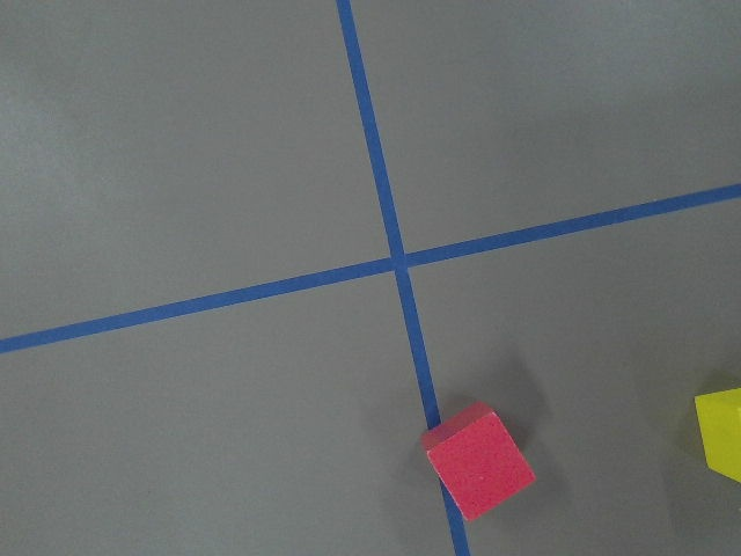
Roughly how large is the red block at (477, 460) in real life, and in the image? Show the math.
Real span ~ 6.0 cm
Opposite edges: (451, 418), (502, 500)
Span in the image = sqrt((502 - 451)**2 + (500 - 418)**2) = 97 px
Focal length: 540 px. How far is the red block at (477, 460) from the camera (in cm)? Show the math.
Distance = focal length * real span / span in the image = 540 * 6.0 / 97 = 33.4 cm
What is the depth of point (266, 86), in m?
0.40
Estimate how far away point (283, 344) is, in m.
0.39
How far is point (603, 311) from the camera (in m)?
0.39
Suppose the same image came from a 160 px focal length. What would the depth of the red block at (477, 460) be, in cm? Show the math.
Distance = focal length * real span / span in the image = 160 * 6.0 / 97 = 9.9 cm
